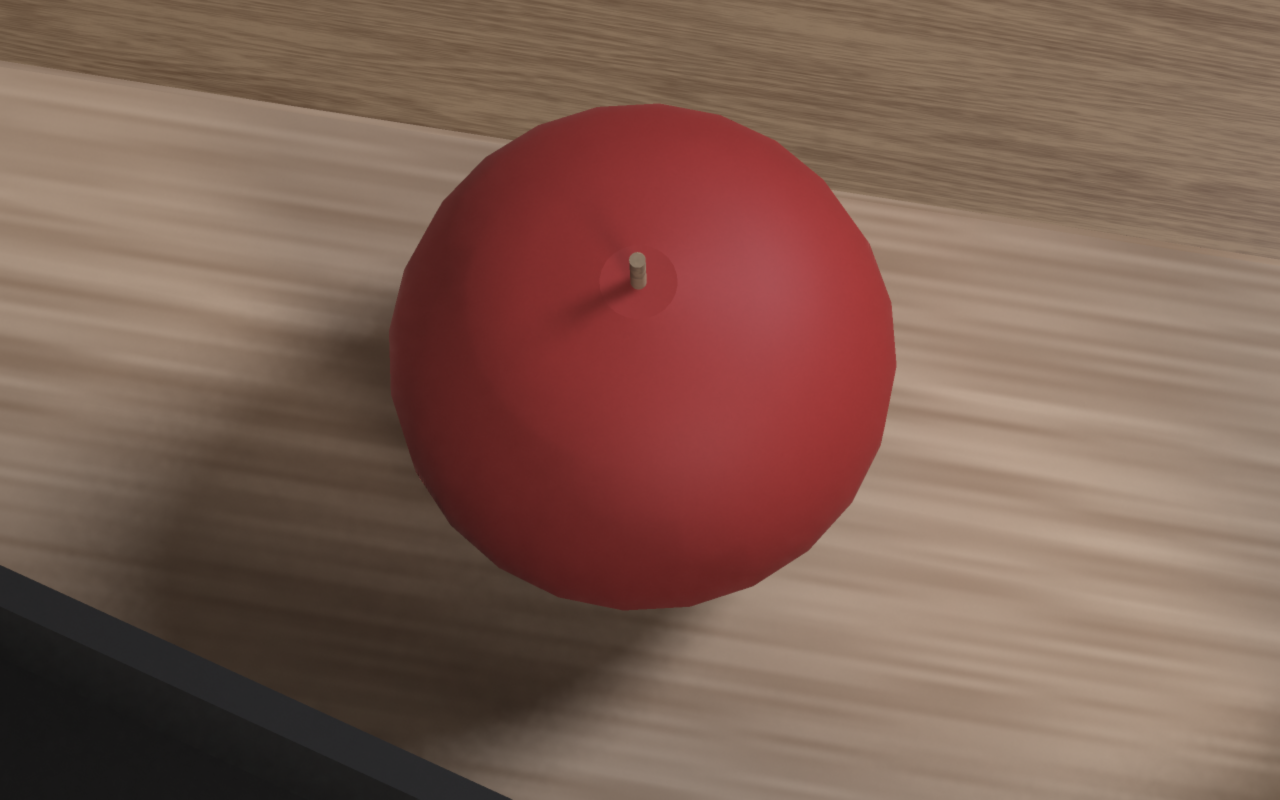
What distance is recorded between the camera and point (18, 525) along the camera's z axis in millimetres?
543

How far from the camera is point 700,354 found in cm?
47.0

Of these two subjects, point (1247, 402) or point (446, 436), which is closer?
point (446, 436)

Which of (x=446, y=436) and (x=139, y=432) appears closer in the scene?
(x=446, y=436)

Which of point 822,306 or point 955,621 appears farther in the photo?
point 955,621

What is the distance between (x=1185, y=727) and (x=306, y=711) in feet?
0.532

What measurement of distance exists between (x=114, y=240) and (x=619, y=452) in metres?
0.133

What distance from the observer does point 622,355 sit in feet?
1.542

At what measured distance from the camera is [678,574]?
1.597 ft

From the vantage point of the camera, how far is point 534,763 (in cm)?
52.9

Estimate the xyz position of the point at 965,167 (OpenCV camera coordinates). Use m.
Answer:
(0.133, -0.095, 1.245)

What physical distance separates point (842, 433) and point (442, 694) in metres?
0.094

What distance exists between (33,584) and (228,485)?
0.279 ft

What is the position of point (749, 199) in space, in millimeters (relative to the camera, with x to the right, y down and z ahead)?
(17, -32, 481)

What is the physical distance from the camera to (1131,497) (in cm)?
54.1

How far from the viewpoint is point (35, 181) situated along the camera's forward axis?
562 mm

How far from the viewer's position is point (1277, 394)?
21.50 inches

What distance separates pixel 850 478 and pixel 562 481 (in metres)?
0.050

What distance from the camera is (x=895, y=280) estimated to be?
554mm

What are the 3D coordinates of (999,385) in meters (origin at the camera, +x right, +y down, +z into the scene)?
(0.065, -0.003, 0.548)

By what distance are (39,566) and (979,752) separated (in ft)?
0.554
